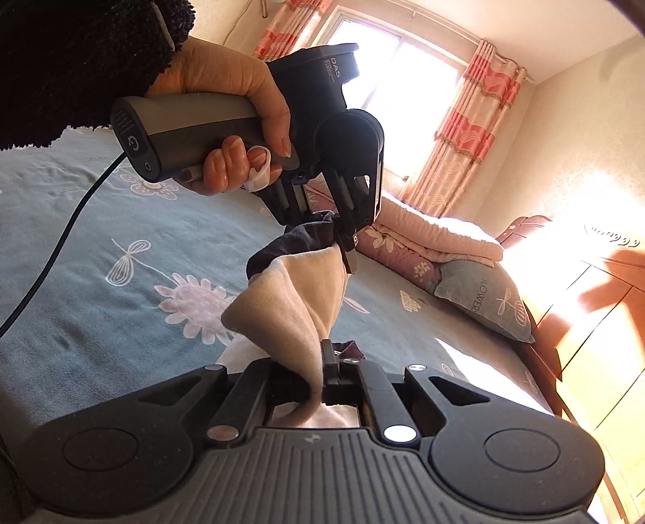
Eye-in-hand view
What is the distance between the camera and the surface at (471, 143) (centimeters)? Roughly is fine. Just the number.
213

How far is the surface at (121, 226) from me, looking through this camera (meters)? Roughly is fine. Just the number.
0.42

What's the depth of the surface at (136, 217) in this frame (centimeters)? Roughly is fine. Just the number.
48

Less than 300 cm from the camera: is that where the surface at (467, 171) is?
yep

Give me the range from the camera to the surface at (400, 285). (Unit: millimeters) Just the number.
906

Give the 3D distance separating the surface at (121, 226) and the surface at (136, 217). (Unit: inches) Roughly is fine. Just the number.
2

